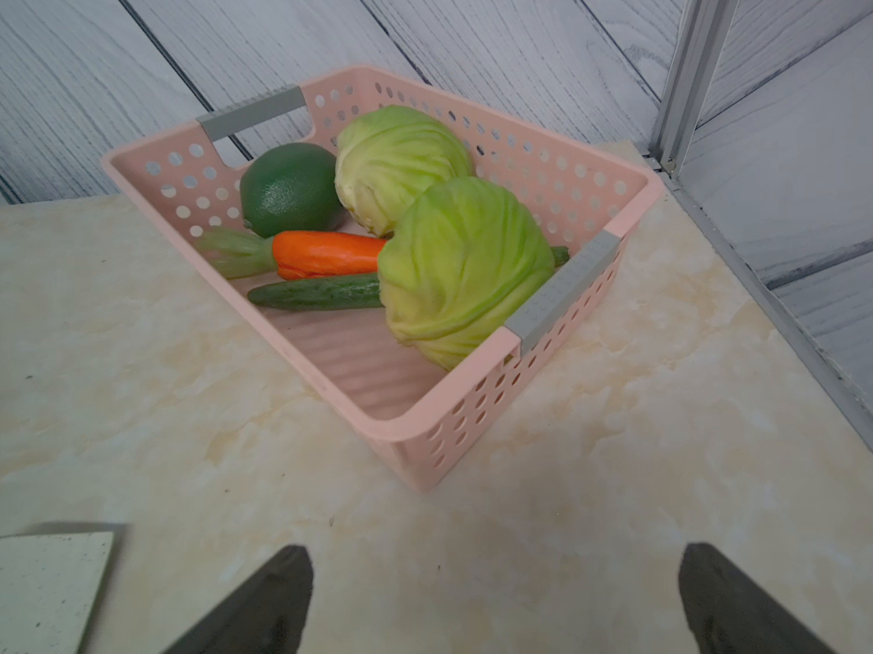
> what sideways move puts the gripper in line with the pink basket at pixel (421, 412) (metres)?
Left by 0.026 m.
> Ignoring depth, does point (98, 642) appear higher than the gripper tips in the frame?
No.
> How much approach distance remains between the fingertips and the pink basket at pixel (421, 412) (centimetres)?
Around 4.1 cm.
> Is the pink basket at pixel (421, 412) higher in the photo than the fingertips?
Yes.
